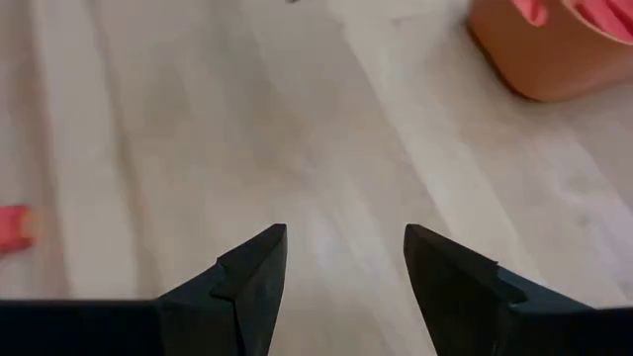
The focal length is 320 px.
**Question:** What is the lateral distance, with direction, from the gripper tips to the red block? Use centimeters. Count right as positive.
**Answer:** -18.8

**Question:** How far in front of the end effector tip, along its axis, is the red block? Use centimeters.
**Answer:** 6.7

